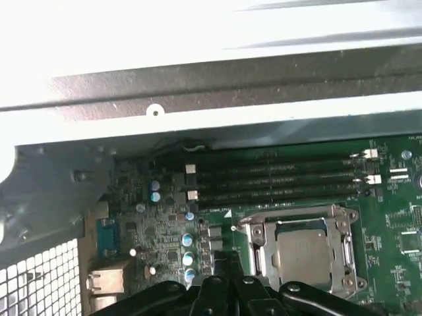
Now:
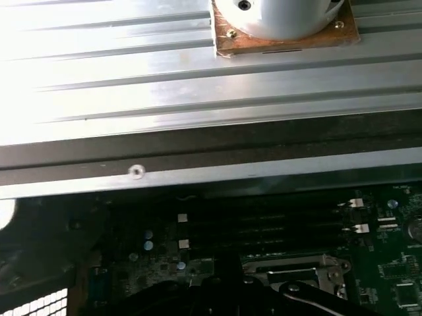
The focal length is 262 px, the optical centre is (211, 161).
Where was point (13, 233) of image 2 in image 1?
[16, 185]
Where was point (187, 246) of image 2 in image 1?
[196, 197]
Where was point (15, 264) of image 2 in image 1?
[22, 217]
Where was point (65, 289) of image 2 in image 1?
[75, 240]
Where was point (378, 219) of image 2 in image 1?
[390, 170]
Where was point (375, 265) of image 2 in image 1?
[383, 215]
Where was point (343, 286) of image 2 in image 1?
[349, 234]
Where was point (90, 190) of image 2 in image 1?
[101, 135]
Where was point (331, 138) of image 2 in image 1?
[387, 73]
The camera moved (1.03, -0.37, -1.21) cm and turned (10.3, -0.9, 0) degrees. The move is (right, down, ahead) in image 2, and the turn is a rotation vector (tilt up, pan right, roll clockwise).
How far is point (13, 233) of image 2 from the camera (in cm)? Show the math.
Match in image 1: (16, 185)
Lens distortion: small
Corrected for the turn = (16, 185) rotated by (-10.3, 0.9, 0) degrees = (16, 233)
Shift in x = 16 - 13 = 3 px, too small to triangulate
Depth ≈ 10.3 cm
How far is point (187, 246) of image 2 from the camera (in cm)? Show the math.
Match in image 1: (196, 197)
Lens distortion: small
Corrected for the turn = (196, 197) rotated by (-10.3, 0.9, 0) degrees = (200, 247)
Shift in x = 200 - 187 = 13 px
Pixels from centre = 200 - 211 = -11 px
Depth = (focal length × move right - pixels from centre × move ahead) / shift = (262 × 1.03 - (-11) × (-1.21)) / 13 = (269.86 - 13.31) / 13 = 256.55 / 13 = 19.7 cm
